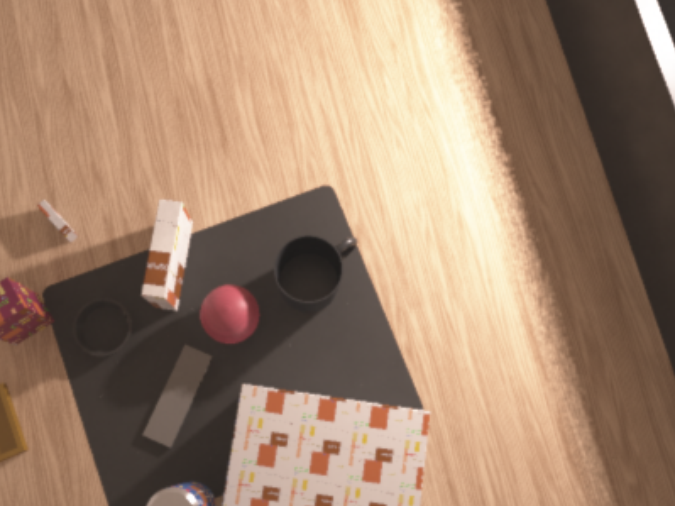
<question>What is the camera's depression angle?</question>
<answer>76°</answer>
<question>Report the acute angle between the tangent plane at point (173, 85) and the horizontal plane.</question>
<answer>0°</answer>
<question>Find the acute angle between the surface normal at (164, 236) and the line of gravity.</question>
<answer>1°</answer>
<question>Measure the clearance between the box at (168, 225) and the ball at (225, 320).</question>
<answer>3.4 centimetres</answer>
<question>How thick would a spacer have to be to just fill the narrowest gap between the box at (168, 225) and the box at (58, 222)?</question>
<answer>10.8 centimetres</answer>
